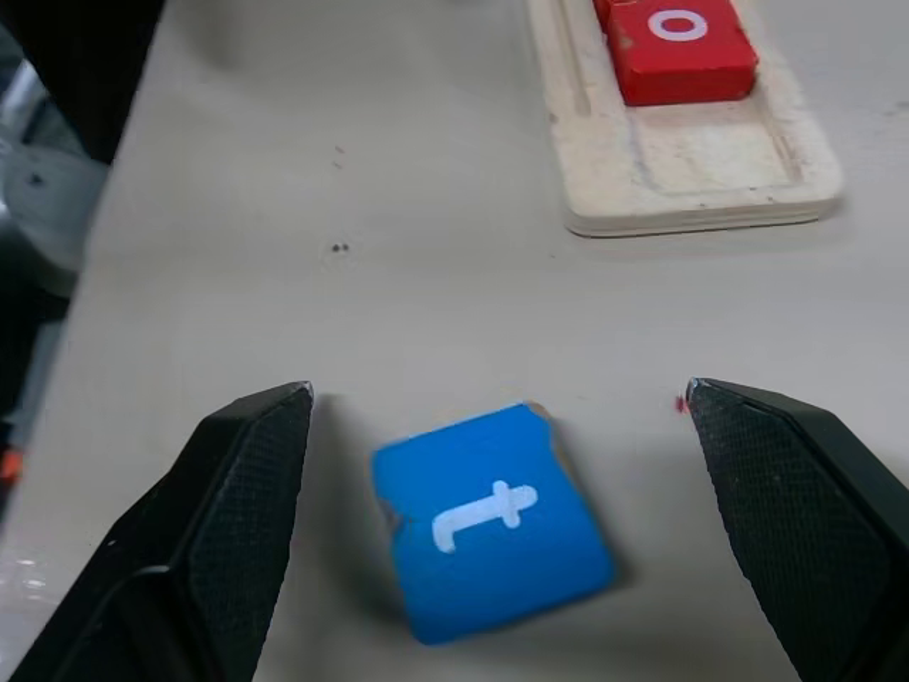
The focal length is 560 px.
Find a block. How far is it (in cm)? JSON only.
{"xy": [497, 543], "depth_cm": 8.0}
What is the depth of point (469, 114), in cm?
13.7
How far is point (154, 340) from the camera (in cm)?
11.3
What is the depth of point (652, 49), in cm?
13.0
